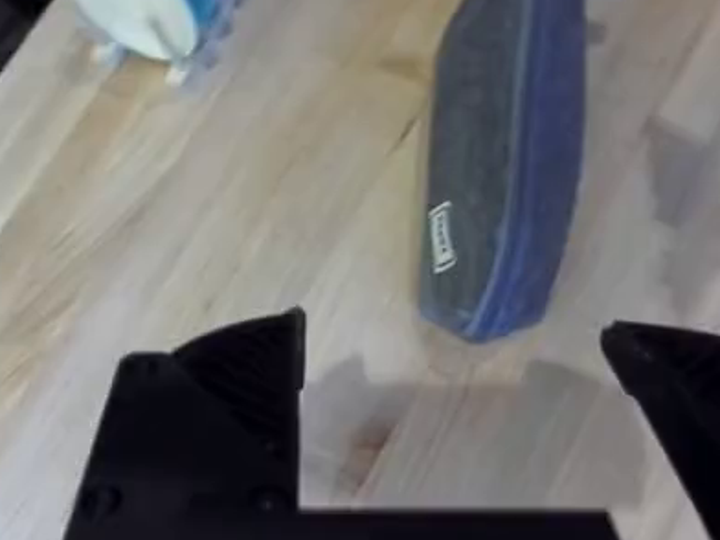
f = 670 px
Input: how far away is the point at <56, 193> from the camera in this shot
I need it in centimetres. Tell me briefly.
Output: It's roughly 46.9 cm from the lens.
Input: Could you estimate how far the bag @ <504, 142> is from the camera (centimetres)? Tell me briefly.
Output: Looks like 34.2 cm.
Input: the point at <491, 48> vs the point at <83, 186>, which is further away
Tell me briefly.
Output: the point at <83, 186>
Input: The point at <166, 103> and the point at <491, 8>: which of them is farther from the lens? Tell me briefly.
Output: The point at <166, 103>.
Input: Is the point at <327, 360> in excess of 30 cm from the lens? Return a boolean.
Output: true
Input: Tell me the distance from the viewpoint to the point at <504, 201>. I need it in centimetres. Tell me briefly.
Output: I'd say 33.3 cm.
